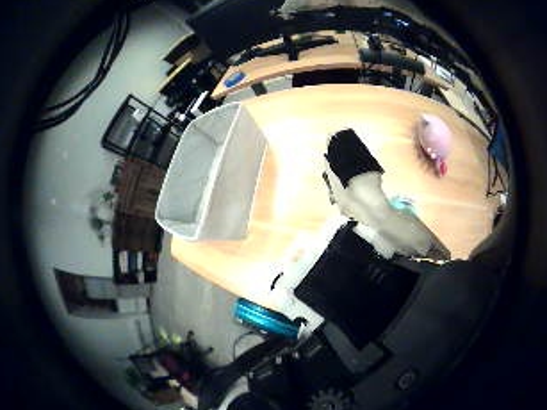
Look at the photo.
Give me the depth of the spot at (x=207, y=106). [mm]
1689 millimetres

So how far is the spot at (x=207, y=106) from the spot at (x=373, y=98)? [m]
2.317 metres

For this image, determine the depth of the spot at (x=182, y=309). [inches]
52.6 inches

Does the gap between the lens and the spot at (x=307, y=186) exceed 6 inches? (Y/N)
Y

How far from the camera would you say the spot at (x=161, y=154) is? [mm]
1837 millimetres

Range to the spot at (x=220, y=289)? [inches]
47.4 inches

